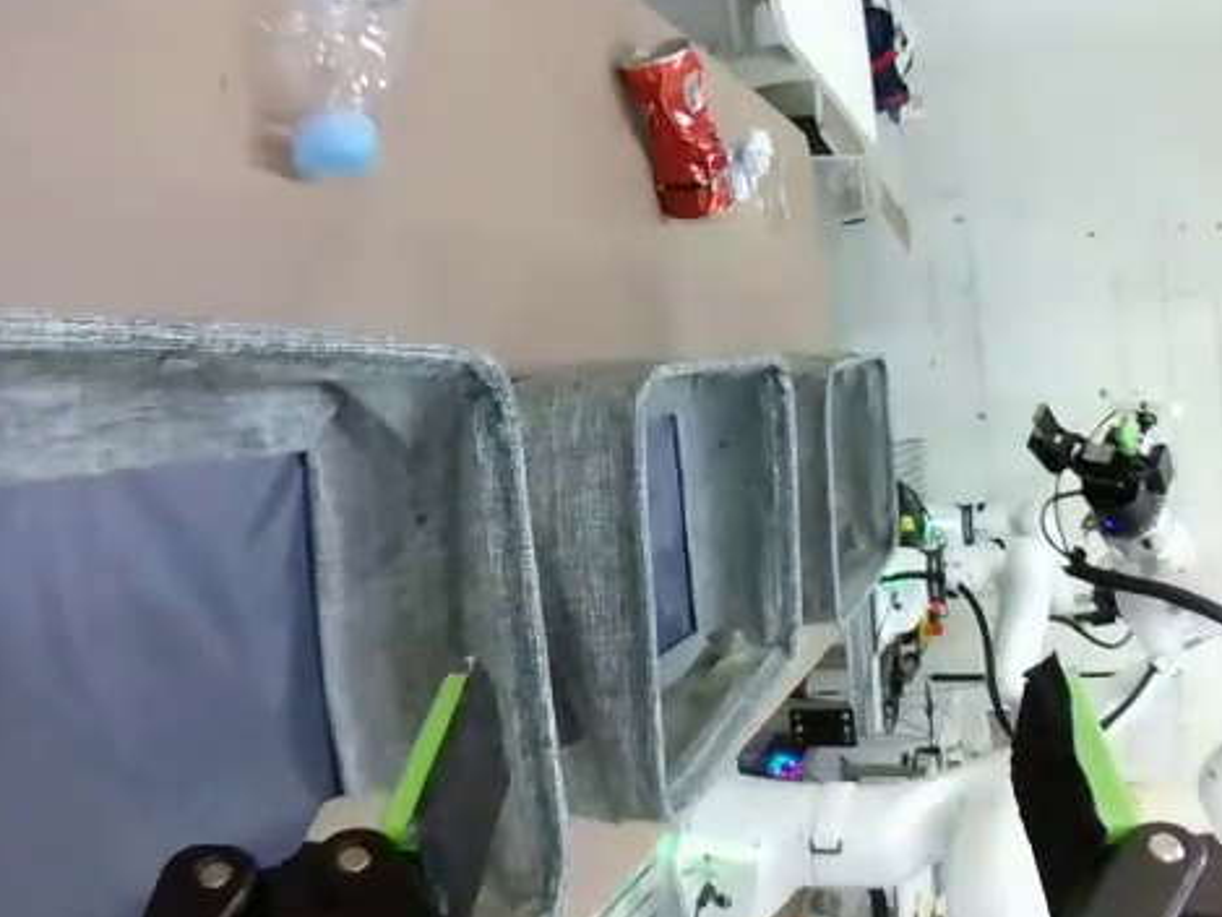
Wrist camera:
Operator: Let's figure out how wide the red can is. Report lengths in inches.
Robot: 1.8
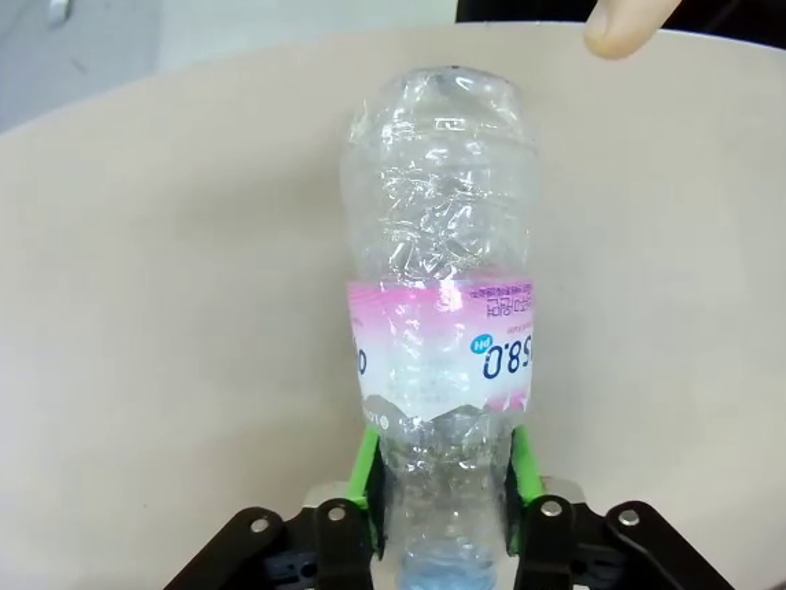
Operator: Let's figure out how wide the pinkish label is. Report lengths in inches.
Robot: 1.7
